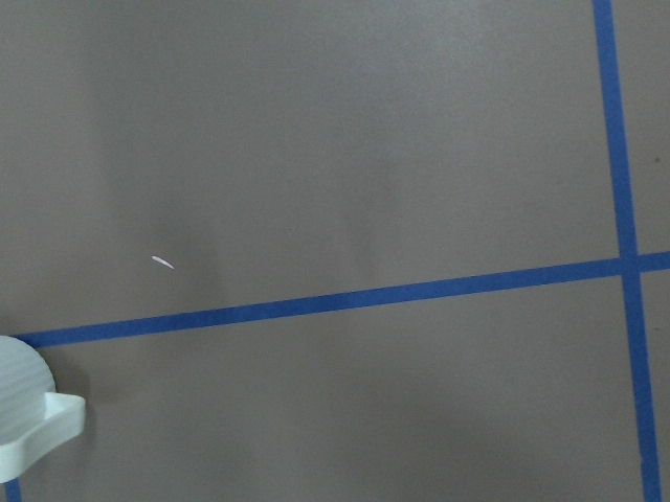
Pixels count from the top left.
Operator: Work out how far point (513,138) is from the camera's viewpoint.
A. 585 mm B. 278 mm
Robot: B
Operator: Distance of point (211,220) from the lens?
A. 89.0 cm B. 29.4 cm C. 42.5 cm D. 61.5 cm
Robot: B
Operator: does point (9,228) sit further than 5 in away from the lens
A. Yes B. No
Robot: A
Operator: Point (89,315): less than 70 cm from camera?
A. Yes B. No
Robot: A
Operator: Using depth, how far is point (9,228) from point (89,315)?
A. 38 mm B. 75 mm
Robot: B
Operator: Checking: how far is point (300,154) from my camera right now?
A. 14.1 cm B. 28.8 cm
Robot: B
